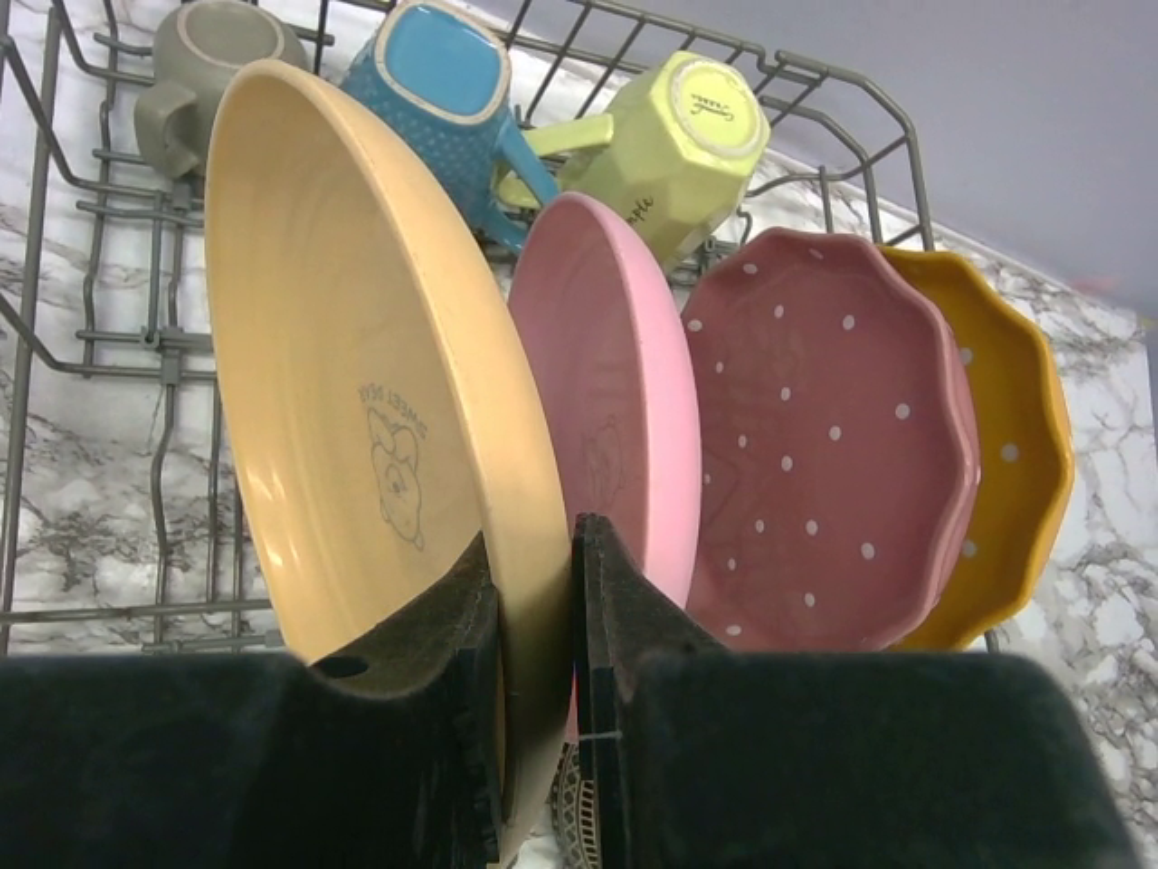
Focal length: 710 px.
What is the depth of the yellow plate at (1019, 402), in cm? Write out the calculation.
Actual size ≈ 14.1 cm
Opposite edges: (975, 268), (989, 626)
Size in pixels = sqrt((989 - 975)^2 + (626 - 268)^2) = 358 px
Distance = focal length * actual size / size in pixels = 710 * 14.1 / 358 = 28.0 cm
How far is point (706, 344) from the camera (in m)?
0.371
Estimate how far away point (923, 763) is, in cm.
3.0
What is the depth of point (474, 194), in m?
0.315
